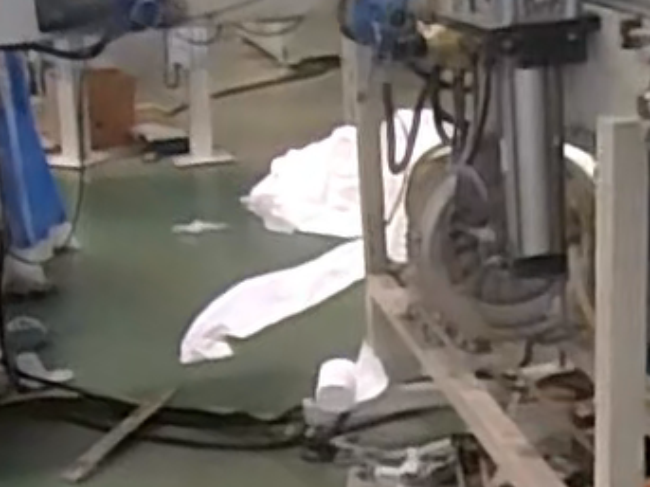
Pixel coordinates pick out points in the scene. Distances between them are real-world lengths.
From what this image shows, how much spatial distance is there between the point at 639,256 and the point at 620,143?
127mm

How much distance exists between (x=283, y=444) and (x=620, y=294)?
1.427 m

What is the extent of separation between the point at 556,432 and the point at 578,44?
3.271ft

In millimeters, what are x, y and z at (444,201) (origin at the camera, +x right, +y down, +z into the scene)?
(182, -65, 1949)

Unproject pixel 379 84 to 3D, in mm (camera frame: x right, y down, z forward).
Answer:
(93, -272, 2150)

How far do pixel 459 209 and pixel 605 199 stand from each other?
649 millimetres

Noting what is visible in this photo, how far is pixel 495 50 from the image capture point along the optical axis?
54.95 inches

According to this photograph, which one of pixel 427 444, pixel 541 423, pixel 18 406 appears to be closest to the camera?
pixel 541 423

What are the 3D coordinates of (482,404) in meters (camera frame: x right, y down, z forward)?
(0.221, 0.228, 1.819)

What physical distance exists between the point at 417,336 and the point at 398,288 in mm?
143

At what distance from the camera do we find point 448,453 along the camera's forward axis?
2454 mm

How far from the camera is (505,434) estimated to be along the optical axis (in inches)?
69.96

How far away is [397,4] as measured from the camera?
192.7cm

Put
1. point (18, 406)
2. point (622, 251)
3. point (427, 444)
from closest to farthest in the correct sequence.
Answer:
point (622, 251)
point (427, 444)
point (18, 406)

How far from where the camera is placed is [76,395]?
2.900m

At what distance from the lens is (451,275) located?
6.554ft

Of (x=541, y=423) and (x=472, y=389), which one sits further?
(x=541, y=423)

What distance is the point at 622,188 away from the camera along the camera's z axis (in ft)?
4.209

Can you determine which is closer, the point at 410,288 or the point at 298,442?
the point at 410,288

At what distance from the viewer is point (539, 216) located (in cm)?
150.2

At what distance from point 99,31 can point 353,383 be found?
0.897 meters

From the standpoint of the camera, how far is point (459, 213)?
1955mm

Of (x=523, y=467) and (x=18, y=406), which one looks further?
(x=18, y=406)
